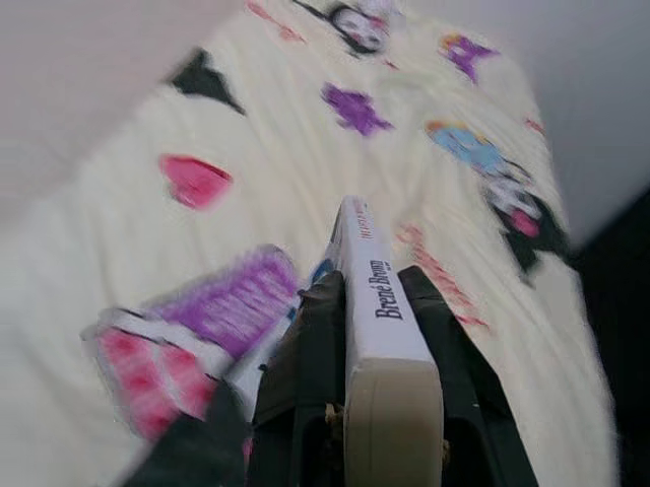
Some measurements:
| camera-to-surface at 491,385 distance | 7.1 cm. |
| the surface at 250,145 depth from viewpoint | 46.5 cm. |
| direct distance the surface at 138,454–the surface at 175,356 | 6.6 cm. |
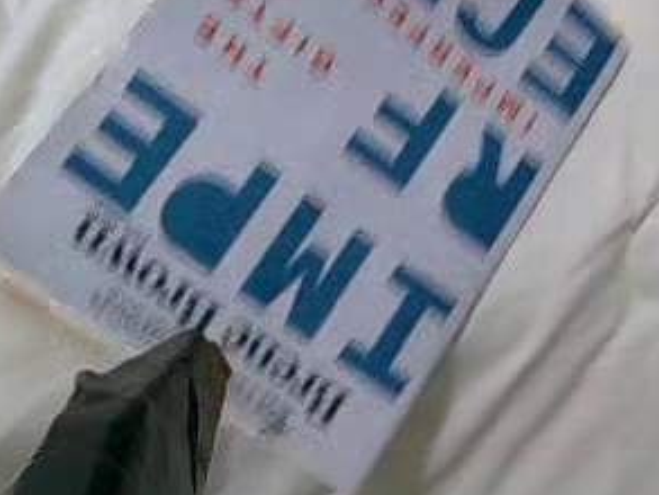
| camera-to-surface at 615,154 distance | 30.7 cm. |
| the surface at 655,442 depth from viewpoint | 31.5 cm. |
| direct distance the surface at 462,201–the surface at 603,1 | 9.5 cm. |
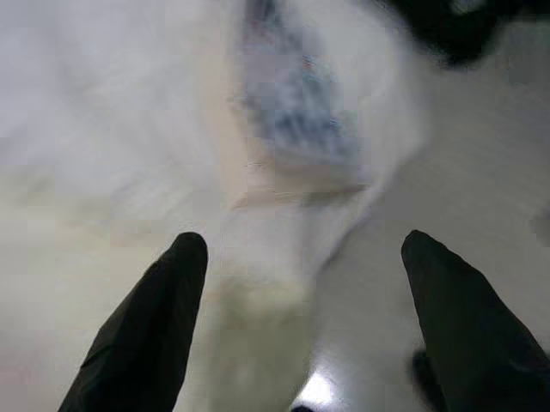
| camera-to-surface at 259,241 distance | 25.6 cm. |
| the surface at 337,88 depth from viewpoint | 36.0 cm. |
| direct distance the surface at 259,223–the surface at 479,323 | 19.9 cm. |
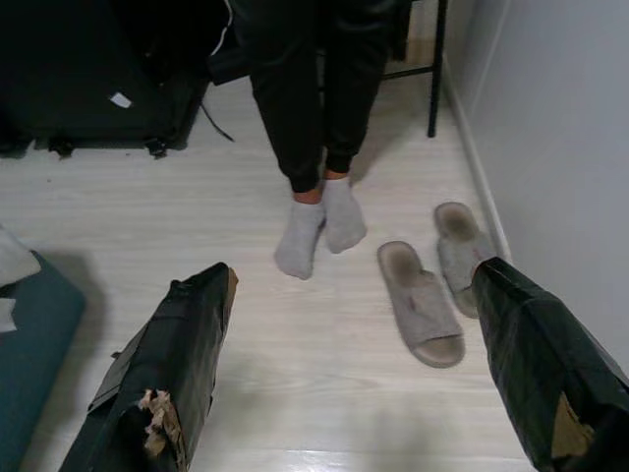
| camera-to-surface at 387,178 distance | 100.0 cm. |
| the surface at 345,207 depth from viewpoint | 89.4 cm. |
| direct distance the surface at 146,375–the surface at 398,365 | 73.1 cm. |
